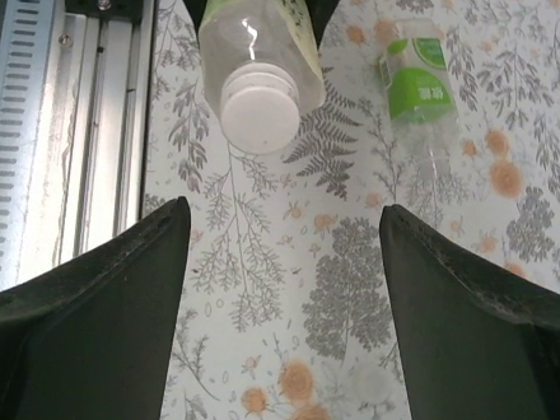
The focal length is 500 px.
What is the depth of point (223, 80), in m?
0.206
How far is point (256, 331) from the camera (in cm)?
43.2
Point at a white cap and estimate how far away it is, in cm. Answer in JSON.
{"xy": [260, 93], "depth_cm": 17.8}
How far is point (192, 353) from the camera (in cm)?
41.3
